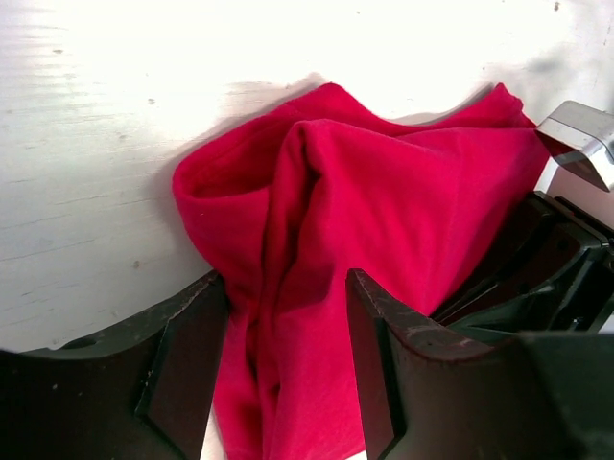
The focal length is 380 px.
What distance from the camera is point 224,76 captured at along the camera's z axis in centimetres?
12.2

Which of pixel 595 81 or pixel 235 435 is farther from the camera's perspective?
pixel 595 81

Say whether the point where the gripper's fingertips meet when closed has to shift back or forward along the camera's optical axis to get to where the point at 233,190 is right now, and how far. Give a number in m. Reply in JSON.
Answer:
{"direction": "back", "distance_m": 0.022}

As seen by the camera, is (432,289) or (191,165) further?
(432,289)

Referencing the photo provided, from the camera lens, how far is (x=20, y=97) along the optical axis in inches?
3.62

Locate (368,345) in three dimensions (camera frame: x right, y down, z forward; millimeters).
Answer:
(19, 31, 103)

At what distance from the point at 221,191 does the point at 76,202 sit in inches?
1.68

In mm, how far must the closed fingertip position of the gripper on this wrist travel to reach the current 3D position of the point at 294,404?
55

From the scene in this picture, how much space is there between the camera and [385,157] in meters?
0.15

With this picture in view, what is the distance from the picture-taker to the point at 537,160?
229 millimetres

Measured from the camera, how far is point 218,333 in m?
0.14

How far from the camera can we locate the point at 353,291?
0.13 m

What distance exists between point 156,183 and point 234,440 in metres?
0.13

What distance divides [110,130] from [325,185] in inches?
2.61

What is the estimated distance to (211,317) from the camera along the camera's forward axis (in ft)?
0.42

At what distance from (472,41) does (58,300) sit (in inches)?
8.66

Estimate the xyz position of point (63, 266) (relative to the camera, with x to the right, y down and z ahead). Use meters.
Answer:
(-0.071, 0.010, 0.112)

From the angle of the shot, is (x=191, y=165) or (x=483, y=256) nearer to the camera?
(x=191, y=165)

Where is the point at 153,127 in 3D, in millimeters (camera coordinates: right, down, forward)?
(-44, -32, 114)

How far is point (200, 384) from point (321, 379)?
6.9 cm

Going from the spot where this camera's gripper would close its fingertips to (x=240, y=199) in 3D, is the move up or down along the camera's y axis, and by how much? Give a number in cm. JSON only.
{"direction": "up", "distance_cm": 2.8}

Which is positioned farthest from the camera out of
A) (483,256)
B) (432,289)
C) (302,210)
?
(483,256)

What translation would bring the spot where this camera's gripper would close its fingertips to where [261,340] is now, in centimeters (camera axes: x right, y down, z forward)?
(-1.0, 2.7, 0.3)

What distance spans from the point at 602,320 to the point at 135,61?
0.27 meters

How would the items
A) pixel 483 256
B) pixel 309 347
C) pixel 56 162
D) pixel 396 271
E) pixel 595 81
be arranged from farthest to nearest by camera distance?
pixel 595 81
pixel 483 256
pixel 396 271
pixel 309 347
pixel 56 162

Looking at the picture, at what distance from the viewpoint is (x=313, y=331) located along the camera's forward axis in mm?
156

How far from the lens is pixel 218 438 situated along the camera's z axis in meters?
0.18
